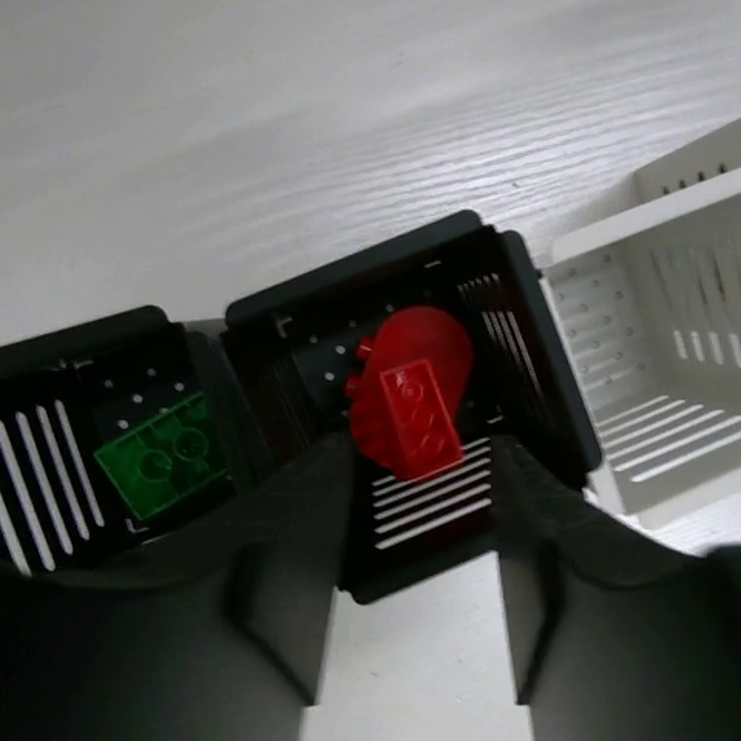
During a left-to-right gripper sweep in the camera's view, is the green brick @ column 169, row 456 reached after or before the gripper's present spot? before
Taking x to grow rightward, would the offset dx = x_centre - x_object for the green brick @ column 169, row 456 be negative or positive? positive
